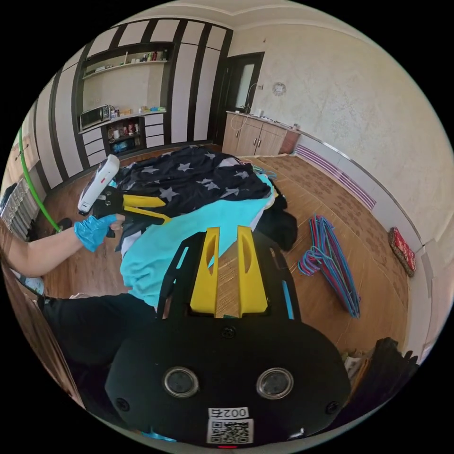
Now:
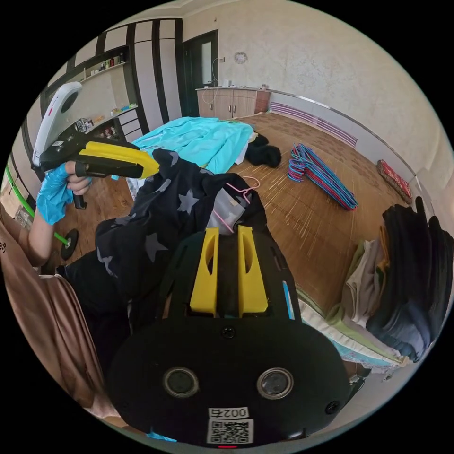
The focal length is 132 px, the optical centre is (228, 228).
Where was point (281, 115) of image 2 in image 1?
[305, 161]
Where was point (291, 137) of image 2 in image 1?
[311, 196]
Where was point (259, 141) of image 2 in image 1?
[277, 206]
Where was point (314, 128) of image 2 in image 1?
[335, 183]
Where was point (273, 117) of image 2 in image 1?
[296, 162]
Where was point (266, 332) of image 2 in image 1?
on the gripper
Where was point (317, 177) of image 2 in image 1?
[329, 273]
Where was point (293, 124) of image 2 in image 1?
[316, 176]
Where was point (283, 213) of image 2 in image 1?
hidden
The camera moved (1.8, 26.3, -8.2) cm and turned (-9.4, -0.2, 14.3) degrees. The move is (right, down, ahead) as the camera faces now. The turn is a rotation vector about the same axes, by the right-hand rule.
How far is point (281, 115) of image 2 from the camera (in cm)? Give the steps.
Same point in image 1: (305, 161)
Lens distortion: too large to triangulate
Depth ≈ 162.2 cm
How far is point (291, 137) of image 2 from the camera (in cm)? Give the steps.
Same point in image 1: (311, 196)
Lens distortion: too large to triangulate
Depth ≈ 97.6 cm
